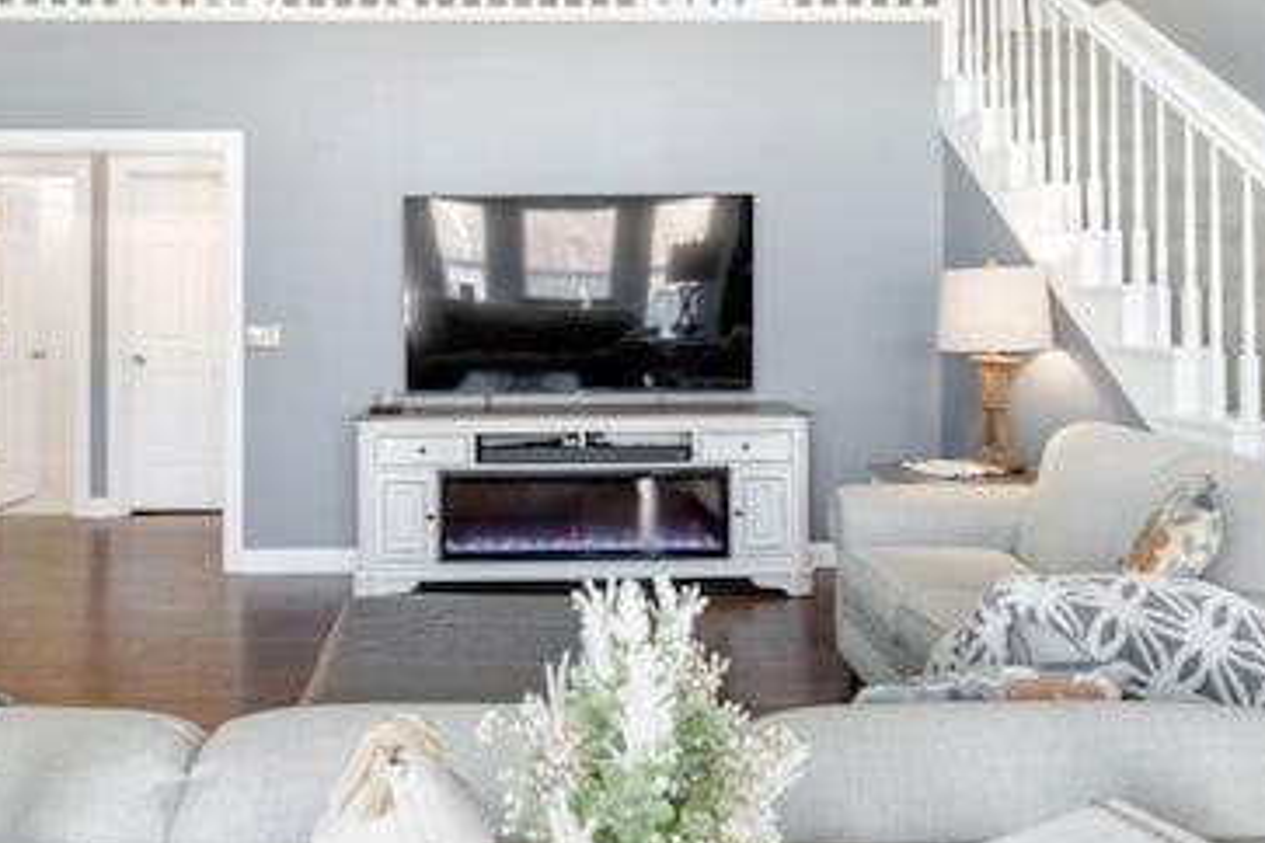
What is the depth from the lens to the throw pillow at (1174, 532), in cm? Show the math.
Edges: (1212, 475), (1150, 575)
True size across the line of sight ≈ 26.6 cm
Size in the image = √((1212 - 1150)² + (575 - 475)²) = 118 px
Focal length ≈ 1250 px
Distance from the camera = focal length × true size / size in the image = 1250 × 26.6 / 118 = 281.8 cm
